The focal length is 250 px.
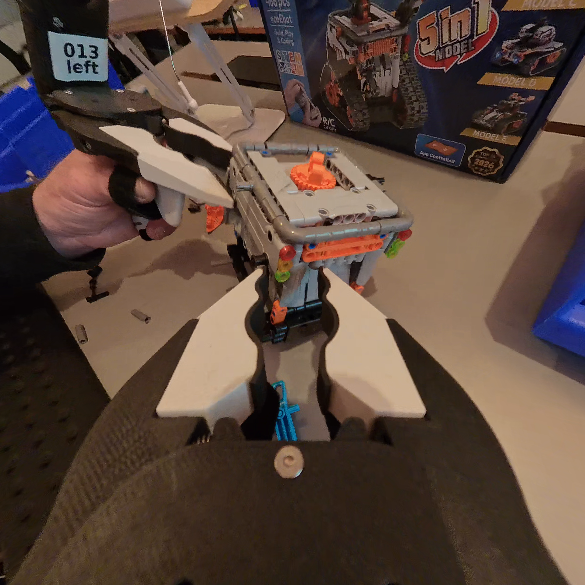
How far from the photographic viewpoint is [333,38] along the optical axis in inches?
10.14

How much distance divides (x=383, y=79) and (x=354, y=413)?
32.1cm

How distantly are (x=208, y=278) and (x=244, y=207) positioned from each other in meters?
0.150

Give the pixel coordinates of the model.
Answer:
(316,202)

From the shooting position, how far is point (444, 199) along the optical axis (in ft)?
0.850

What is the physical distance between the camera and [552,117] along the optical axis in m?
0.278

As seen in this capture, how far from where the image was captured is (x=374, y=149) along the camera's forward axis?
0.321 metres

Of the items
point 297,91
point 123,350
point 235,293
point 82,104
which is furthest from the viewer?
point 297,91

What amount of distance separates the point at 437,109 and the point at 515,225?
0.437 ft

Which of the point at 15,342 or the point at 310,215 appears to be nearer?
the point at 310,215

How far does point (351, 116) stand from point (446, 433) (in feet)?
1.191

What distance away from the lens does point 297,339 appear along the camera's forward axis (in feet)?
0.724

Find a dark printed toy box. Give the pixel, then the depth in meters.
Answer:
(443, 79), 0.217 meters

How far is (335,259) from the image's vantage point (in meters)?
0.142

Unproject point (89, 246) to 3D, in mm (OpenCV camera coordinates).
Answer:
(-194, -44, 234)

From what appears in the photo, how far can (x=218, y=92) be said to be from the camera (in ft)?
1.699

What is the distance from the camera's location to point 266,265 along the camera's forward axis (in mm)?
139

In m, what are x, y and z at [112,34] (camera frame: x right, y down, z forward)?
(-0.243, -0.349, 0.332)

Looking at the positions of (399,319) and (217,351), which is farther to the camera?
(399,319)
